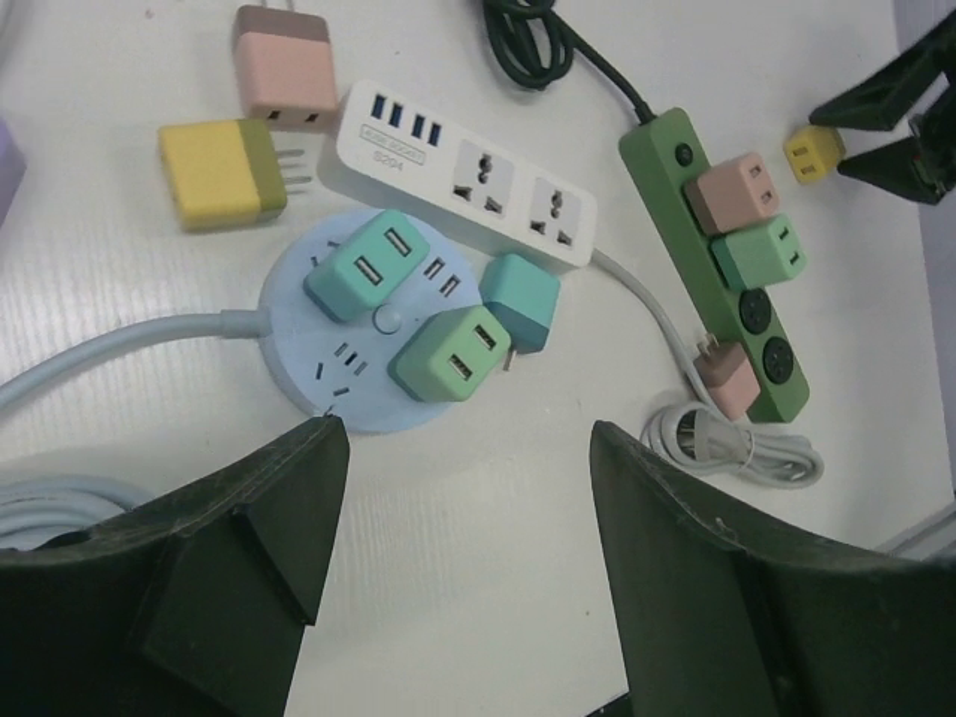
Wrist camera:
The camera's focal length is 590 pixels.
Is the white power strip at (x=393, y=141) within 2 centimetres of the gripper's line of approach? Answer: no
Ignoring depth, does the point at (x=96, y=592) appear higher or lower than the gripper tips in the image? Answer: lower
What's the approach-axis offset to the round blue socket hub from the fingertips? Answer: 8.2 centimetres
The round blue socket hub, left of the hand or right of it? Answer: left
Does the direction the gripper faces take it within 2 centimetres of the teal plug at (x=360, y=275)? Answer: no
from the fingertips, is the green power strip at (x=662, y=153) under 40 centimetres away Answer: yes
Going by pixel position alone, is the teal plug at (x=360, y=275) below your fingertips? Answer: no
